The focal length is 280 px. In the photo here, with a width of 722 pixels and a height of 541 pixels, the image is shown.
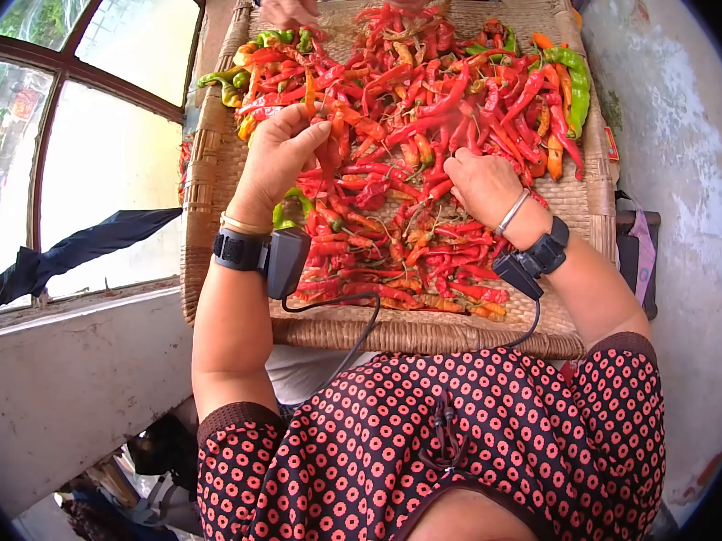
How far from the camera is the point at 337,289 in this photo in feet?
1.268

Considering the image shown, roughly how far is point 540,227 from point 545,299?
0.161 m

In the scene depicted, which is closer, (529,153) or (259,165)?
(259,165)

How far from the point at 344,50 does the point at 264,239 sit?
1.222 ft

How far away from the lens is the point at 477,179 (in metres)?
0.267

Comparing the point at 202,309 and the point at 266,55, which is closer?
the point at 202,309

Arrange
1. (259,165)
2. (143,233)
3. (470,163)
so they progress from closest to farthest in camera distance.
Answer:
(259,165) < (470,163) < (143,233)

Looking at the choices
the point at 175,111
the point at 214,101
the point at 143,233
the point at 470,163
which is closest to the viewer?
the point at 470,163

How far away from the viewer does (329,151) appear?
25.9 cm

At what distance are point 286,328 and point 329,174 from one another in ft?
0.596

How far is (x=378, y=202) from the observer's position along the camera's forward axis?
377 millimetres

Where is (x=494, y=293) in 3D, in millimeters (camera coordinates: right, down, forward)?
(198, 35, 379)

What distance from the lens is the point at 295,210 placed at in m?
0.400

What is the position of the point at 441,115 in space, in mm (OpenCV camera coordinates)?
(108, -200, 311)

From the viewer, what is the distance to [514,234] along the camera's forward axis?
0.836 ft

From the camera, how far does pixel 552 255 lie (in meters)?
0.233

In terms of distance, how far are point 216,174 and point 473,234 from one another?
0.371 m

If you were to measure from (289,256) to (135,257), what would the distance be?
0.703 meters

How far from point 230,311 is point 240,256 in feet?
0.176

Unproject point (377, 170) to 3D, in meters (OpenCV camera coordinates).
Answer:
(0.024, -0.138, 0.366)

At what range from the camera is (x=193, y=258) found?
1.017ft

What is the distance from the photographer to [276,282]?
258 millimetres
